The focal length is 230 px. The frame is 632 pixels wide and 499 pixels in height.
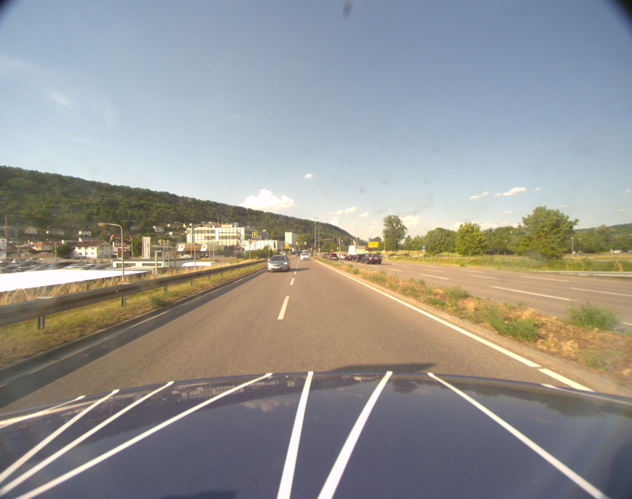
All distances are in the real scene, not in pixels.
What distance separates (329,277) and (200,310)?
9053 millimetres

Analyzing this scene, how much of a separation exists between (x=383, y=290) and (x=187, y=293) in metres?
7.78

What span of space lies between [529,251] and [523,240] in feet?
9.94

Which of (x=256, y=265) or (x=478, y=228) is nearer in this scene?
(x=256, y=265)

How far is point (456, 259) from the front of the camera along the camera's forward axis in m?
37.9

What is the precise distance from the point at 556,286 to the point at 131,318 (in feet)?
58.7

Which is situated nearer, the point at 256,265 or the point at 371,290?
the point at 371,290

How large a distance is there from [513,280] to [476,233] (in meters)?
39.0

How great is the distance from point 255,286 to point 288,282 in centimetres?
196

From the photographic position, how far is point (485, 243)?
155 ft

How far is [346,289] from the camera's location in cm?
1022

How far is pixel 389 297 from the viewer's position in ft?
26.7

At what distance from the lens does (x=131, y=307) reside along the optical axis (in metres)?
6.68

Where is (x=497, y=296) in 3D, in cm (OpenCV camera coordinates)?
(653, 171, 852)

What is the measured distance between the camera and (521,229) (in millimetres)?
35431

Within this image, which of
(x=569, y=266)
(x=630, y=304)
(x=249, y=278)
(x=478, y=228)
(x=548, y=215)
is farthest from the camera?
(x=478, y=228)

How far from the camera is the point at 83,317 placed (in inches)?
226

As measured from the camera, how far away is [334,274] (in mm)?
16792

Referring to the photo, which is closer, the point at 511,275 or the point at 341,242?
the point at 511,275

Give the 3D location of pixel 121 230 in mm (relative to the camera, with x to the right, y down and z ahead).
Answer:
(-12505, -1166, 14685)

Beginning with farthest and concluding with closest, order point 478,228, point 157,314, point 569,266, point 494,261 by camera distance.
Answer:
point 478,228 → point 494,261 → point 569,266 → point 157,314

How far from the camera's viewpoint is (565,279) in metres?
16.1

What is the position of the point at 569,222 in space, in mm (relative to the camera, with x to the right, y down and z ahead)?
(33847, -3587, 32076)
